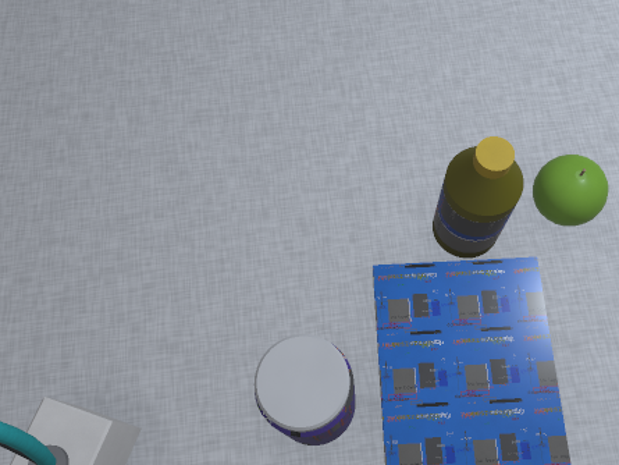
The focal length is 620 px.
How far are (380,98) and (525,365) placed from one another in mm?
314

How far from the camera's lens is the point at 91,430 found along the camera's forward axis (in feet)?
1.596

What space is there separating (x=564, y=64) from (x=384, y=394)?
0.409 m

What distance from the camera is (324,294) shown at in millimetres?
587

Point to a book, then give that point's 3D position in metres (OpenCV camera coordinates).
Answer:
[469,394], at (0.139, 0.141, 0.527)

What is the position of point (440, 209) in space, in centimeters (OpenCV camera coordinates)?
(11.7, -2.1, 54.8)

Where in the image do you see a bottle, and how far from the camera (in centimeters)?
[477, 198], 48.8 centimeters

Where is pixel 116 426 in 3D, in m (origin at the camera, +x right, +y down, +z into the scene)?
(-0.153, 0.154, 0.499)

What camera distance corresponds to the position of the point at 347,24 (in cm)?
70.5

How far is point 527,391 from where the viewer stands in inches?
20.62

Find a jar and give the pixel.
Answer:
(306, 389)

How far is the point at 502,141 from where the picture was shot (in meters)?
0.470

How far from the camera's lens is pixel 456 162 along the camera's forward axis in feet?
1.659

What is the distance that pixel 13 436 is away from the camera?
1.362 feet

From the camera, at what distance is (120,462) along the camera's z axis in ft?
1.735
